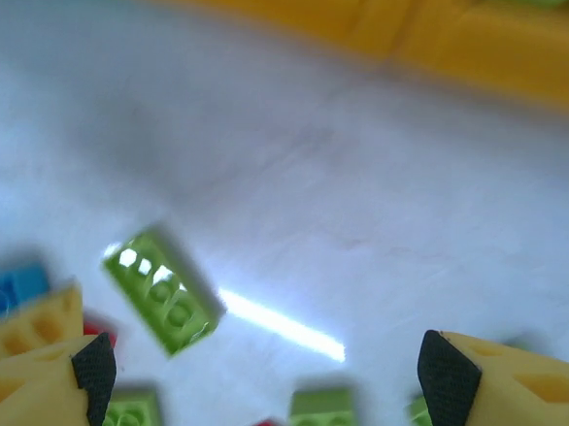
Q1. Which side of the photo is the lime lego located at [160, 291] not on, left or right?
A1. right

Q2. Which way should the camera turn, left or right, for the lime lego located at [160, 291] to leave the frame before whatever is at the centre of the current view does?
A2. right

